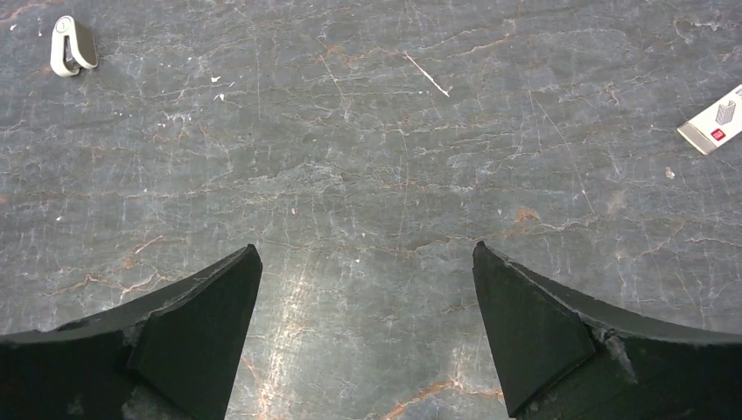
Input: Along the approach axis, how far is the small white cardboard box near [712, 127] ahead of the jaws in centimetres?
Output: It's 16.5 centimeters.
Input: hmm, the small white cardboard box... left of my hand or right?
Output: I'd say right.
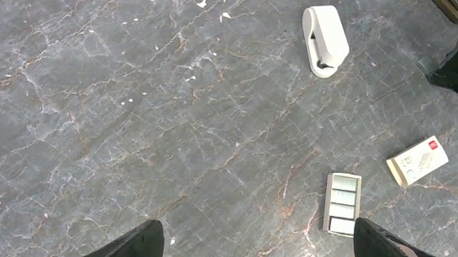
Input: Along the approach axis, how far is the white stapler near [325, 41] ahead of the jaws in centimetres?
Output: It's 22.5 centimeters.
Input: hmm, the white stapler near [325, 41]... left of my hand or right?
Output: I'd say right.
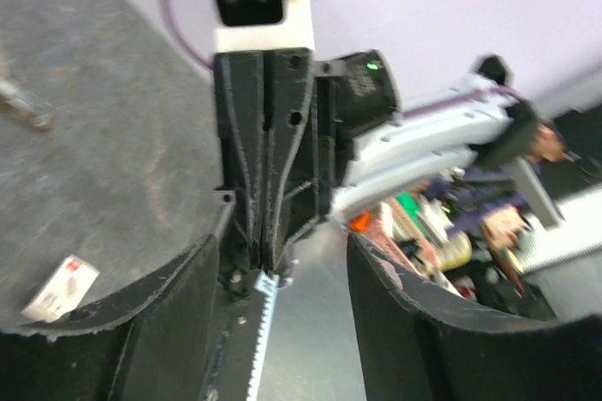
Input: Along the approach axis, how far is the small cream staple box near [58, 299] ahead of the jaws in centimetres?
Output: It's 4.8 centimeters.
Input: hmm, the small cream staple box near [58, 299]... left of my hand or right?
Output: I'd say left.
